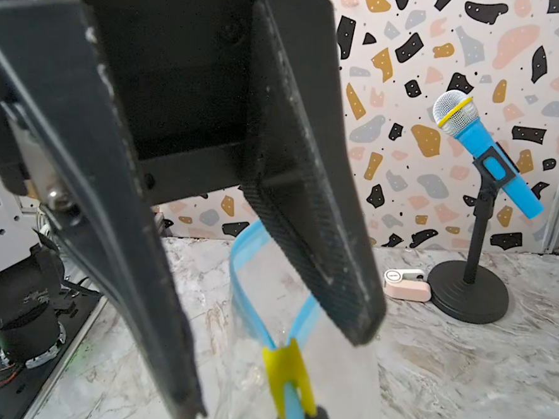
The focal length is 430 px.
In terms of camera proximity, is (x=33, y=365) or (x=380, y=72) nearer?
(x=33, y=365)

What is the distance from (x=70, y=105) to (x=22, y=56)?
13 millimetres

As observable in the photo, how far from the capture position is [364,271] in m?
0.085

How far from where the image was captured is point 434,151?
70.1cm

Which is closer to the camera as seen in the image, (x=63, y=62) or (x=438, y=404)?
(x=63, y=62)

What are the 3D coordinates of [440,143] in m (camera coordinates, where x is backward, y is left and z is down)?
(-0.694, -0.271, -0.104)

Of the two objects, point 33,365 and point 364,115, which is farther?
point 364,115

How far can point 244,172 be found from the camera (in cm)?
14.4

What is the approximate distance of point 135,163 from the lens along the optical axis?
85 mm

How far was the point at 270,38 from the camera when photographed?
0.105m

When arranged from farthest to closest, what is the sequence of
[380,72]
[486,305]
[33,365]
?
[380,72] > [486,305] > [33,365]

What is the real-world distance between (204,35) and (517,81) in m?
0.663

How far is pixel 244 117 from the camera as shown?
0.138 metres

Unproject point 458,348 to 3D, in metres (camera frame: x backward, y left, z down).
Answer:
(-0.543, -0.231, 0.167)

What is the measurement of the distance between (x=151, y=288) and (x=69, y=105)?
0.037 meters

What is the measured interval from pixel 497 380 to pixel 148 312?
541 millimetres

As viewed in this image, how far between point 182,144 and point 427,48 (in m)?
0.597

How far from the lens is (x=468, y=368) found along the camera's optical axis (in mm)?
519

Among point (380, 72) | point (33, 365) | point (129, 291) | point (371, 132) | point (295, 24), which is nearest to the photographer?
point (129, 291)

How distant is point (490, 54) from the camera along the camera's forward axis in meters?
0.619

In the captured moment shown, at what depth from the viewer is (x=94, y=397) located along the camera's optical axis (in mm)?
510

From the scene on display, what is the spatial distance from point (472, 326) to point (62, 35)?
0.599 metres

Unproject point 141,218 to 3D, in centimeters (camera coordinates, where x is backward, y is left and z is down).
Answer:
(-7.9, 2.5, 0.1)
